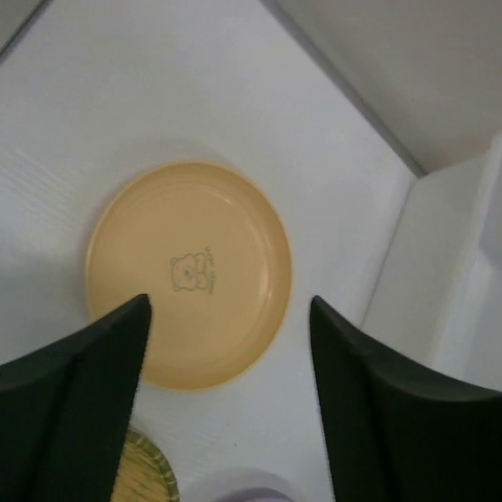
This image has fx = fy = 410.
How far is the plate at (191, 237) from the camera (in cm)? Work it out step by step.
Physical size ≈ 19.8 cm
Edge pixels: (122, 189), (261, 356)
Size in the image = √((261 - 122)² + (356 - 189)²) = 217 px
Depth = focal length × physical size / size in the image = 410 × 19.8 / 217 = 37.4 cm
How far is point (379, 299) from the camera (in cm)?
49.6
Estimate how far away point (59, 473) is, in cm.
7.7
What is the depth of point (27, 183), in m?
0.301
